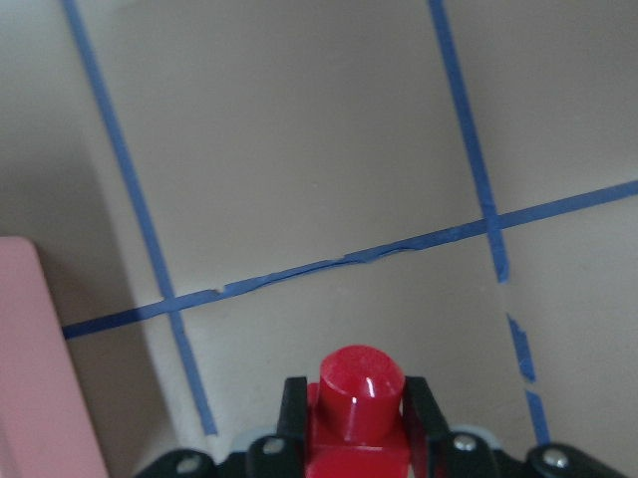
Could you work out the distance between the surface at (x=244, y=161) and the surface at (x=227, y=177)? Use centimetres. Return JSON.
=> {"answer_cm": 1.6}
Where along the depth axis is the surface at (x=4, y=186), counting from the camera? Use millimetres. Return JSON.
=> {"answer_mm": 329}
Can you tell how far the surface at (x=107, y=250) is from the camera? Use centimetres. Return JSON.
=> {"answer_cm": 33.2}
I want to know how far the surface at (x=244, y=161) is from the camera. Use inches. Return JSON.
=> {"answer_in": 12.7}
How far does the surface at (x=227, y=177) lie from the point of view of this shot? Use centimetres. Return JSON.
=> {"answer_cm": 32.4}
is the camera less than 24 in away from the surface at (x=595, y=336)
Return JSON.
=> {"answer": true}
